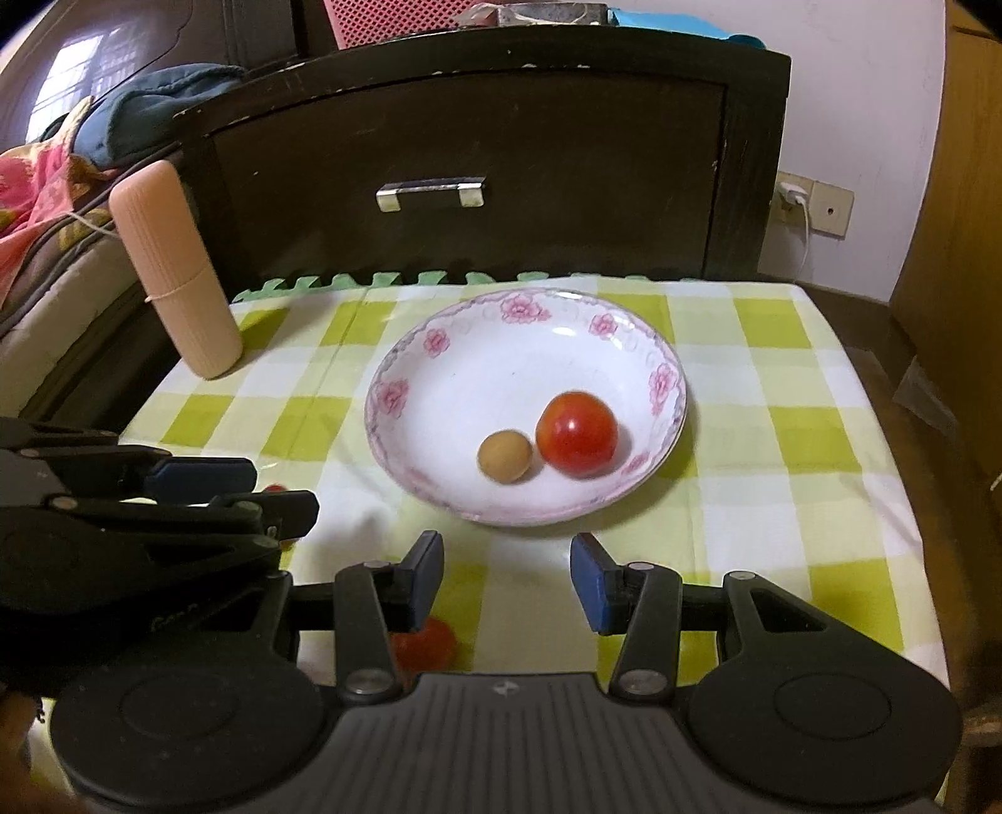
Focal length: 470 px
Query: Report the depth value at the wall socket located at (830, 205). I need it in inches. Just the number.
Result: 22.8
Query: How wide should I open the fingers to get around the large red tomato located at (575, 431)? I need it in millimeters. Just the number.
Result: 41
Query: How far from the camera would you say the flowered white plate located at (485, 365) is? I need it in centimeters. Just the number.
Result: 31.2
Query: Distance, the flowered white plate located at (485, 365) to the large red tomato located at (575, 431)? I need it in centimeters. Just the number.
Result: 10.8
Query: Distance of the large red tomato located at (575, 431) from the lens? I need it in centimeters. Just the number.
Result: 22.6
